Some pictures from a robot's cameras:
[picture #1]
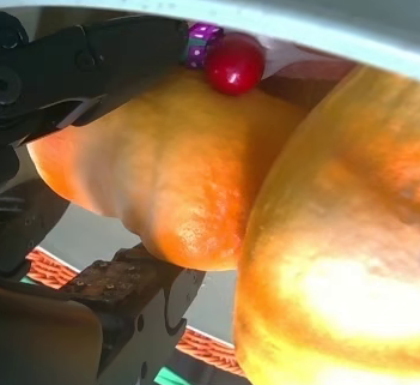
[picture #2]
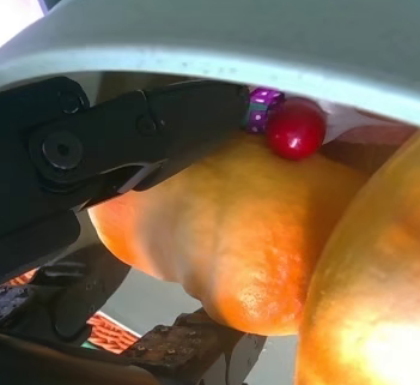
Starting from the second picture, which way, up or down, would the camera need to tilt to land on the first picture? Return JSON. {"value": "down"}
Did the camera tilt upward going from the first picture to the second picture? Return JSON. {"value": "yes"}
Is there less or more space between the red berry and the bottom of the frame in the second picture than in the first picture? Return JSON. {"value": "less"}
